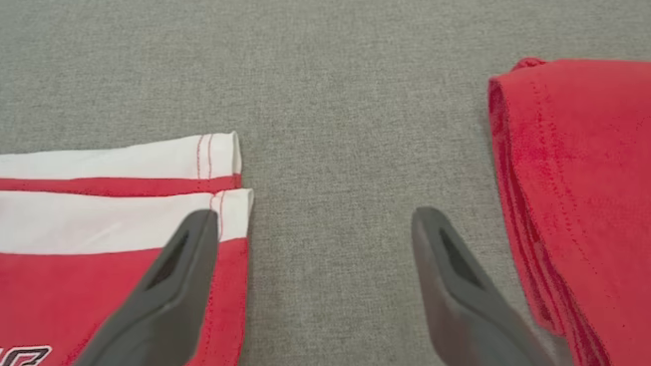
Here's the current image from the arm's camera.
which one closer to camera, point (277, 110) or point (555, 205)?
Answer:
Point (555, 205), by the look of it.
In terms of depth, which comes first from the camera: point (255, 140) or point (642, 327)?
Answer:
Looks like point (642, 327).
Which one is farther, camera-wise: point (198, 67) or point (260, 252)?
Answer:
Point (198, 67), by depth.
Report the depth value at point (364, 5).
Answer:
It's roughly 11.1 in from the lens.
What is the true 3D distance from point (260, 252) to point (255, 140)?
Answer:
My estimate is 2.3 in.
Estimate how far point (277, 110) lies from point (642, 327) in the physical scene.
Answer:
They're about 6.8 in apart.
